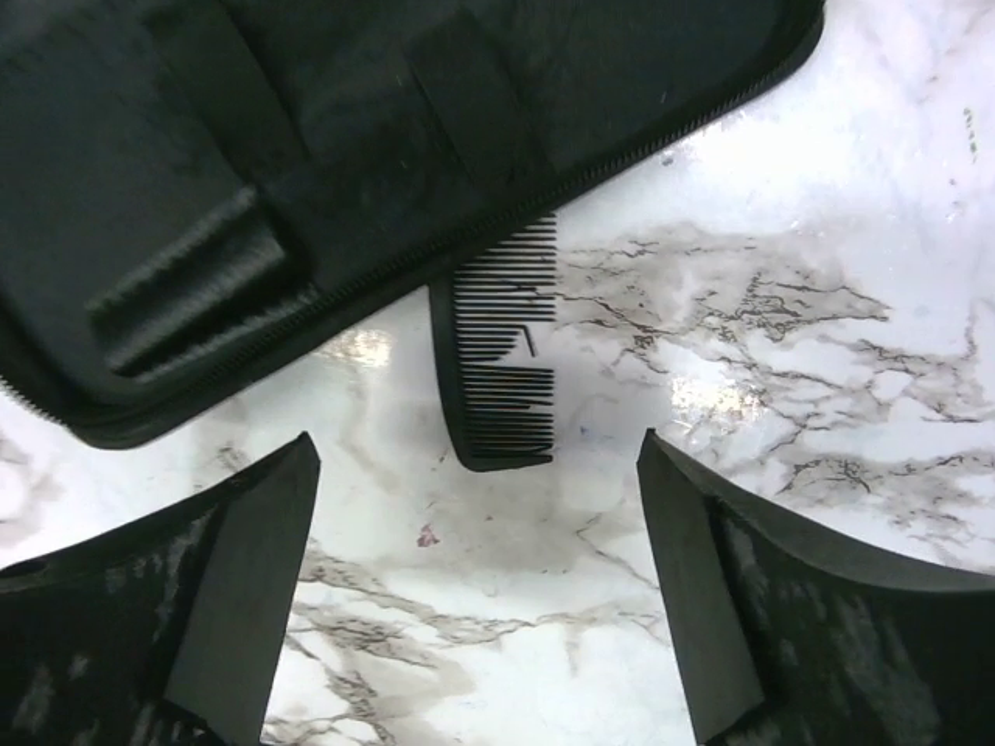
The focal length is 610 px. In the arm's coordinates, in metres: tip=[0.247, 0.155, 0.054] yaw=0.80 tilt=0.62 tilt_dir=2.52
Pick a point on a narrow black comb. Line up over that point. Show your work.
Narrow black comb: pixel (485, 306)
Spot straight below the gripper: (495, 407)
Gap right in the picture ≈ -0.002 m
Gap up in the picture ≈ 0.031 m
Picture right, in the arm's axes = (cos(yaw), sin(yaw)) = (cos(0.80), sin(0.80)) = (0.697, 0.717)
Picture up, in the arm's axes = (-sin(yaw), cos(yaw)) = (-0.717, 0.697)
Move = gap right × picture right + gap up × picture up = -0.002 × (0.697, 0.717) + 0.031 × (-0.717, 0.697) = (-0.024, 0.020) m
New position = tip + move = (0.247, 0.155) + (-0.024, 0.020) = (0.223, 0.175) m
Distance to move = √((-0.024)² + 0.020²) = 0.031 m
Lined up before the move (within 0.02 m)? 0.031 ≥ 0.02, so no
